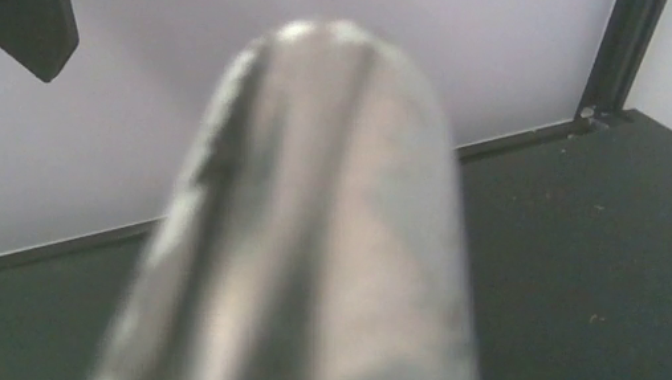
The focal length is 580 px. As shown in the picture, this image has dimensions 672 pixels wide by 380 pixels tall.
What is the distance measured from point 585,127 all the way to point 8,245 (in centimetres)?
52.0

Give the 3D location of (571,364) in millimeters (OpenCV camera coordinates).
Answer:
(126, 94, 326)

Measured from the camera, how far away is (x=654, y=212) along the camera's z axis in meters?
0.439

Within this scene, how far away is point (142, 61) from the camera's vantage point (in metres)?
0.380

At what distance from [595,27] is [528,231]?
260 millimetres

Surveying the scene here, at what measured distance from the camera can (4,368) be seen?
0.290 m

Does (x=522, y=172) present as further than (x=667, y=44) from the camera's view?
No

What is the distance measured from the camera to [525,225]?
41.8cm

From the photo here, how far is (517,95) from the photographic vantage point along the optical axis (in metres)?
0.568

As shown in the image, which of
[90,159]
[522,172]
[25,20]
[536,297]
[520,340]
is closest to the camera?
[25,20]

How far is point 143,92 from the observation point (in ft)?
1.291

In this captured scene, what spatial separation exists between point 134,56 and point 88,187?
0.110m

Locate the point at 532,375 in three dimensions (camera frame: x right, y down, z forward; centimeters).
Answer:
(10.2, 9.8, 31.9)

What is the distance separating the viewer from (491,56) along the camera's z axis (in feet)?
1.711

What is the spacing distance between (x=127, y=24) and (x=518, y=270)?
0.299m

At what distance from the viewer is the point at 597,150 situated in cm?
50.2

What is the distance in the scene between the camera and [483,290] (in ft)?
1.197

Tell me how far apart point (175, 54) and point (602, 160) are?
35.0 cm

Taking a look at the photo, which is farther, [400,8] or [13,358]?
[400,8]

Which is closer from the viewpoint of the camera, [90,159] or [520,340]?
[520,340]

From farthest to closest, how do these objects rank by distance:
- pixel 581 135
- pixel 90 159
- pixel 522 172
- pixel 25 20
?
pixel 581 135, pixel 522 172, pixel 90 159, pixel 25 20

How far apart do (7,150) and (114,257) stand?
0.360 ft

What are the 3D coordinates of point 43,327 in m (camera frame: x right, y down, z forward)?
(-0.167, 0.079, 0.314)
